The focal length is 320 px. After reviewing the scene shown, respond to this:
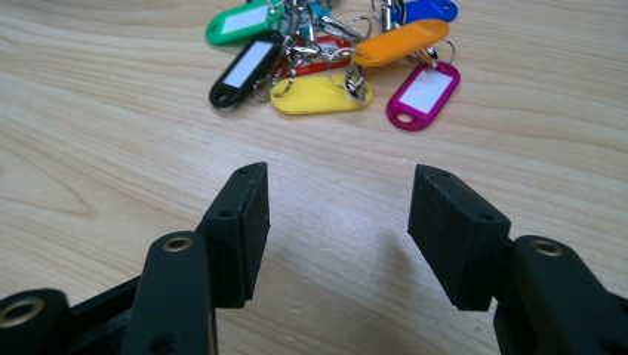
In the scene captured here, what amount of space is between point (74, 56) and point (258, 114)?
0.11 metres

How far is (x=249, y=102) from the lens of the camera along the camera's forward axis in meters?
0.15

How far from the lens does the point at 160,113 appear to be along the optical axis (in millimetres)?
150

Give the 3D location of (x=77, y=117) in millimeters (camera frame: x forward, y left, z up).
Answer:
(149, 110, 28)

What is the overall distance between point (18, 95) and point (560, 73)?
0.887 ft

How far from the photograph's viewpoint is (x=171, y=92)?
0.16m

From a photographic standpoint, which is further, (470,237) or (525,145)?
(525,145)

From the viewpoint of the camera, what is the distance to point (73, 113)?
0.15 meters

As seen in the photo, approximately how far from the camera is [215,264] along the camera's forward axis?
0.07 meters

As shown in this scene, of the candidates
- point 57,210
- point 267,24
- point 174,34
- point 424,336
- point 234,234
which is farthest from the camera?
point 174,34

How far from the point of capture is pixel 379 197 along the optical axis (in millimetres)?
127

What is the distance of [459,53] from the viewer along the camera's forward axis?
170 millimetres

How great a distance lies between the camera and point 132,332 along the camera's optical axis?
0.04m

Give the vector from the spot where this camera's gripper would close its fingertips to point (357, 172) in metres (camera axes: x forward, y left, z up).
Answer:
(0.021, -0.009, 0.009)

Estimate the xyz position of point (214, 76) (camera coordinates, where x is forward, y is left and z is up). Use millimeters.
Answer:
(162, 50, 51)

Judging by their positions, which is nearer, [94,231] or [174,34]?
[94,231]

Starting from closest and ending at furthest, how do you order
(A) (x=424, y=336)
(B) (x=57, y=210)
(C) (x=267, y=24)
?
(A) (x=424, y=336) < (B) (x=57, y=210) < (C) (x=267, y=24)

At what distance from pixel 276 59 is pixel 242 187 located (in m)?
0.09

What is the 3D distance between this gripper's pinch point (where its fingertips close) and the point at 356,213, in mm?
15

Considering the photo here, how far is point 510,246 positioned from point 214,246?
0.06 m

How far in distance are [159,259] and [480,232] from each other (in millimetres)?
65

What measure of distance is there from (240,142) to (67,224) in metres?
0.07

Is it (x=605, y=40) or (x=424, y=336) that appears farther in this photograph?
(x=605, y=40)

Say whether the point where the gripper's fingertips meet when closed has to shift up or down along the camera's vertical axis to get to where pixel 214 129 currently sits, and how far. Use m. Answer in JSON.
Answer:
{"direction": "up", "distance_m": 0.028}

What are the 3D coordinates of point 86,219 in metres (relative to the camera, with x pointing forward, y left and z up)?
(0.123, 0.087, -0.016)

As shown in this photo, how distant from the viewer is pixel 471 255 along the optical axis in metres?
0.07

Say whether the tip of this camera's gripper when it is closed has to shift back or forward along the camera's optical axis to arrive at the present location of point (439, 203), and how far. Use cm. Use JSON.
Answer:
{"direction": "back", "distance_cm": 3.0}
